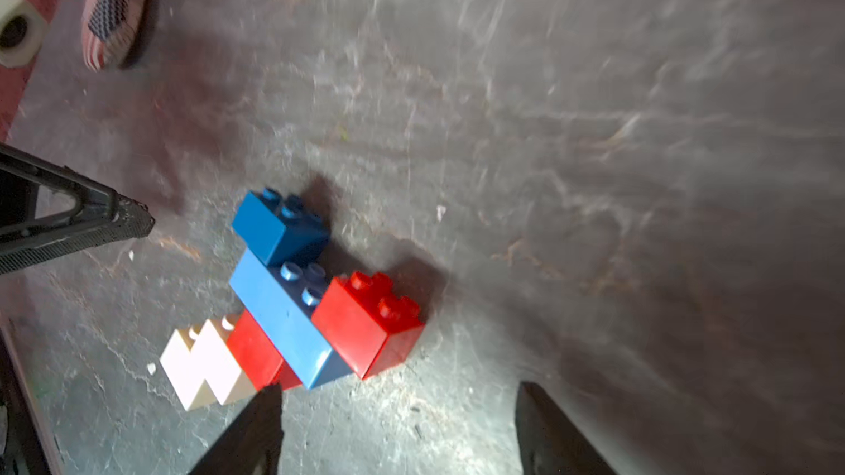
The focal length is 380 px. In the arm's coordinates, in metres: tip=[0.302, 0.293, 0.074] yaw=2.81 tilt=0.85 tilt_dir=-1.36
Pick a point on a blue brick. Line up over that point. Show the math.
Blue brick: pixel (283, 292)
Spot straight below the gripper: (474, 370)
Gap right in the picture ≈ -0.070 m
Gap up in the picture ≈ 0.027 m
Picture right, in the arm's axes = (cos(yaw), sin(yaw)) = (cos(2.81), sin(2.81)) = (-0.946, 0.326)
Picture up, in the arm's axes = (-sin(yaw), cos(yaw)) = (-0.326, -0.946)
Move = gap right × picture right + gap up × picture up = -0.070 × (-0.946, 0.326) + 0.027 × (-0.326, -0.946) = (0.057, -0.048) m
Goal = tip + move = (0.302, 0.293) + (0.057, -0.048) = (0.359, 0.245) m
Length of the move = √(0.057² + (-0.048)²) = 0.075 m
Lined up to begin with (within 0.02 m)? 0.075 ≥ 0.02, so no
